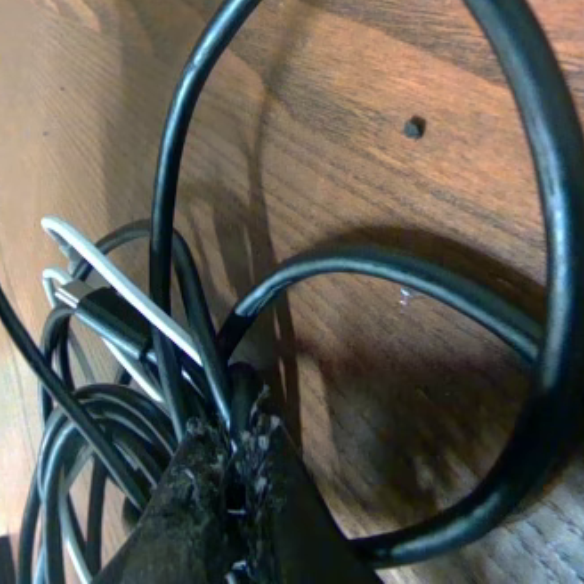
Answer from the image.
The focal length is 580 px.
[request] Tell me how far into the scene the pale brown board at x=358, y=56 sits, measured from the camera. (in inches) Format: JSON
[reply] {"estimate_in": 3.8}
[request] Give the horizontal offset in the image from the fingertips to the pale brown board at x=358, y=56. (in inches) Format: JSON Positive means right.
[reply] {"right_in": 0.9}
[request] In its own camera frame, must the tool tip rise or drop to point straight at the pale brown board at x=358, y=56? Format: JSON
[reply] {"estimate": "up"}
